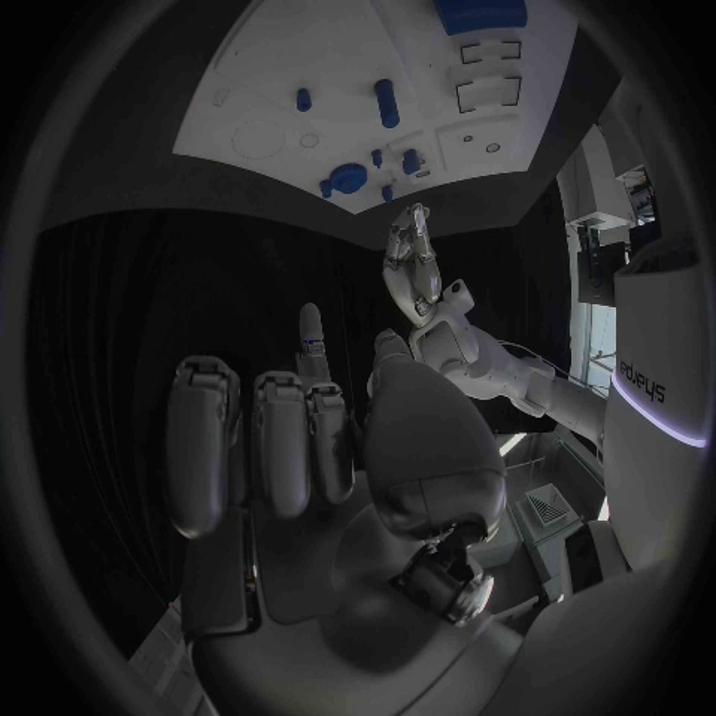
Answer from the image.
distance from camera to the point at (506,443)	139 cm.
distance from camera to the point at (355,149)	22 cm.
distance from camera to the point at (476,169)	25 cm.
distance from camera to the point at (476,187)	32 cm.
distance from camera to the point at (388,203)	41 cm.
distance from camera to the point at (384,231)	61 cm.
